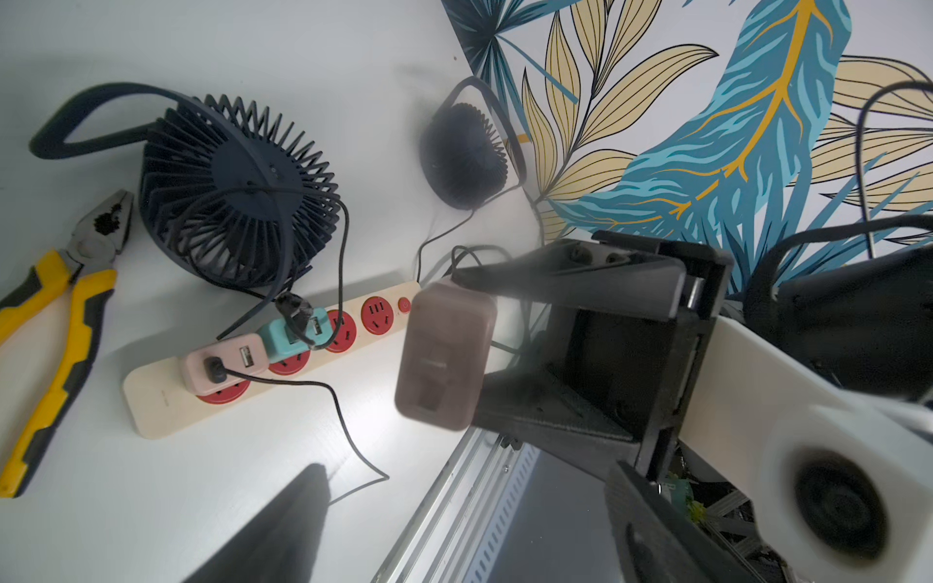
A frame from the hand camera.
In this image, the depth of the power strip is roughly 210 mm.
The lateral move that lines the hand up with the power strip is 192 mm to the left.
